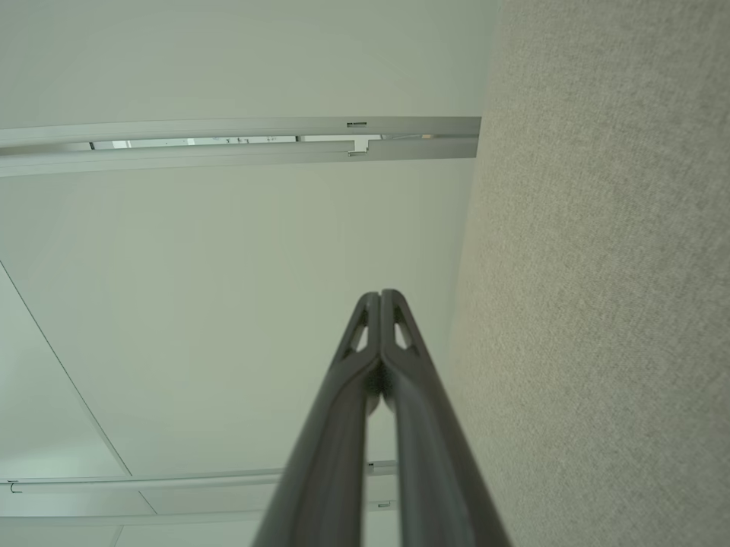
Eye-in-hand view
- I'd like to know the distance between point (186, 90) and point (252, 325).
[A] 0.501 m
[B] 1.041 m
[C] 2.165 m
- [A]
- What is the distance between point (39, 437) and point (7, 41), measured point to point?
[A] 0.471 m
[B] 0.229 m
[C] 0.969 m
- [C]
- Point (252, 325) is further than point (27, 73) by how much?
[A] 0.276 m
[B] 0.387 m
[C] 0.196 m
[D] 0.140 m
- [A]
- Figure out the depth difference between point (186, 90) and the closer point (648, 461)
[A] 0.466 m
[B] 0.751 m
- [A]
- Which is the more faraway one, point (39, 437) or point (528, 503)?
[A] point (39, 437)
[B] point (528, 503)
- [A]
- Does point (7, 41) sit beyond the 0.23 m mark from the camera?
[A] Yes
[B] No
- [A]
